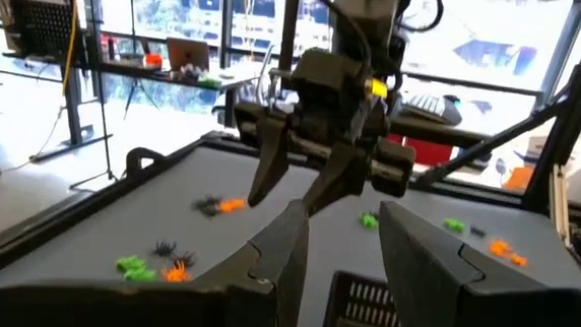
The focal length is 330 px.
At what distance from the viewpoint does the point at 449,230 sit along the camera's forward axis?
55.7 centimetres

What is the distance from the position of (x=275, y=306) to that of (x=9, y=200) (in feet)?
8.29

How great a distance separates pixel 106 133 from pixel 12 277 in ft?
8.89

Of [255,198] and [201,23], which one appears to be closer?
[255,198]

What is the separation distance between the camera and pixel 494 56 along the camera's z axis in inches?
117.66

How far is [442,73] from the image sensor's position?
3.16m

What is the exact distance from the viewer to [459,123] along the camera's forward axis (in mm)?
1064

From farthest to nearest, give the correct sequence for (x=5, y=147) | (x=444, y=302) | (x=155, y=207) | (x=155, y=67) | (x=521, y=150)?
(x=521, y=150) → (x=5, y=147) → (x=155, y=67) → (x=155, y=207) → (x=444, y=302)

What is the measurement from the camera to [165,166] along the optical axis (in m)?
0.65

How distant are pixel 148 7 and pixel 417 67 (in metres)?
2.78

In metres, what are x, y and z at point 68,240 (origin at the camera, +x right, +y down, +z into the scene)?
(-0.283, 0.098, 0.429)

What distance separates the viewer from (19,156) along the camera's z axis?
97.61 inches

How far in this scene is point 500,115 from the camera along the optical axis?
3.12 m

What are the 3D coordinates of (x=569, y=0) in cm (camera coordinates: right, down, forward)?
(240.6, -140.8, 269.8)

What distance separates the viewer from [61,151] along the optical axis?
8.606 feet

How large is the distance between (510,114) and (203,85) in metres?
2.87

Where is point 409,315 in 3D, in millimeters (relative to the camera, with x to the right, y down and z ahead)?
(29, 36, 78)

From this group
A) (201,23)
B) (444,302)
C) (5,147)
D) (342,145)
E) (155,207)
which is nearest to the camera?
(444,302)

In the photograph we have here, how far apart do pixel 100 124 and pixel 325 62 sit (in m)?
3.31

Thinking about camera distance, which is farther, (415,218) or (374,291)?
(374,291)

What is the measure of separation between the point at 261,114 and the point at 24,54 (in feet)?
8.26

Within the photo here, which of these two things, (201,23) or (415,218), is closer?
(415,218)

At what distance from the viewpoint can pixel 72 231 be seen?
44.6cm
